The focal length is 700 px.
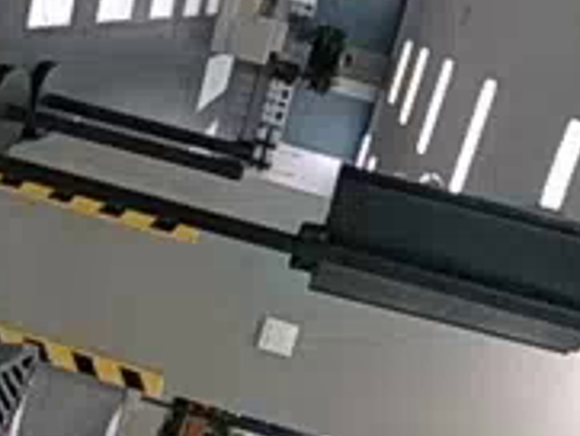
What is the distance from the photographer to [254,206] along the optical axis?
8.977 ft

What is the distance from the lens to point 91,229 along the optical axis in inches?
96.39

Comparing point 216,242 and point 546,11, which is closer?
point 216,242

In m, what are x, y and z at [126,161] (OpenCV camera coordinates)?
(-0.648, -0.225, 2.735)

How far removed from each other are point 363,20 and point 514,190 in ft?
26.388

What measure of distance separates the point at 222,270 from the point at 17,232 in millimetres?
743

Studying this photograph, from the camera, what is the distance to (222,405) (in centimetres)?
259.0

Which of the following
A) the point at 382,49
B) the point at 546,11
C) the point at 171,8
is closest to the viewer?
the point at 171,8

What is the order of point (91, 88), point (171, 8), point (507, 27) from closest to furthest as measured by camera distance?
point (91, 88) → point (171, 8) → point (507, 27)

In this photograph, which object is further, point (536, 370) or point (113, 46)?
point (113, 46)

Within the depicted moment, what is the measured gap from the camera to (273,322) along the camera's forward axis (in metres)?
2.506

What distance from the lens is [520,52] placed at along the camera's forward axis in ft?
19.122

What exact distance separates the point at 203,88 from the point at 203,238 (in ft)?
14.591

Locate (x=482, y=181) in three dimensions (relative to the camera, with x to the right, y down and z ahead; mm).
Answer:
(1615, -316, 5844)

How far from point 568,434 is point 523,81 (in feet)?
11.910

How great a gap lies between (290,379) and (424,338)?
1.657ft

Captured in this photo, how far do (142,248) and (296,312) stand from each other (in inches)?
23.18

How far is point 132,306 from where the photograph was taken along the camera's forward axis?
99.08 inches

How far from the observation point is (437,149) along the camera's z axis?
763.4 centimetres

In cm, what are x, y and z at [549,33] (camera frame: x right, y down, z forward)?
(198.6, -141.4, 522.3)

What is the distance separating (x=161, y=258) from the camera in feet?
8.090

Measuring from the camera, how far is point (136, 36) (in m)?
3.821

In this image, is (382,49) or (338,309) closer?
(338,309)
